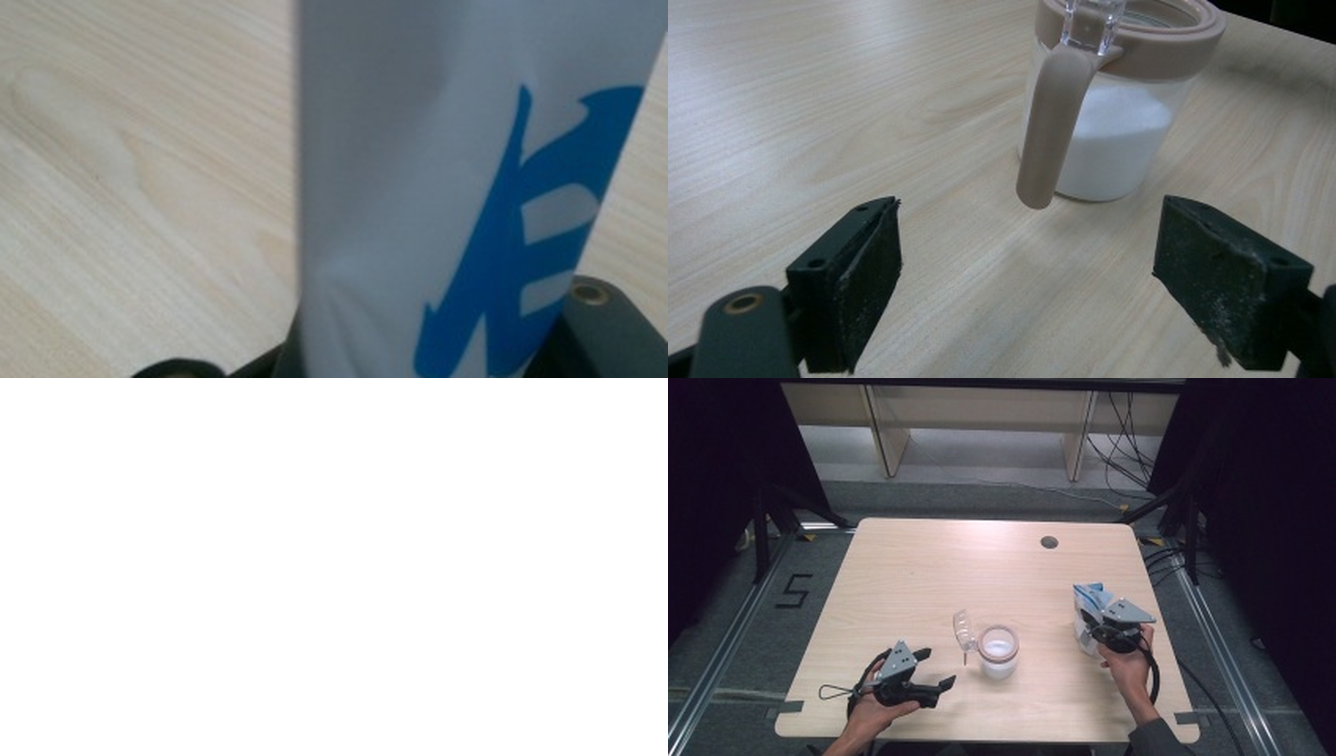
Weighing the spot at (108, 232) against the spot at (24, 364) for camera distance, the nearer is the spot at (24, 364).
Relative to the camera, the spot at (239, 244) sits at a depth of 19.6 centimeters.
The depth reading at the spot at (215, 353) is 16.6 centimeters.
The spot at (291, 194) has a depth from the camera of 21.6 centimeters.
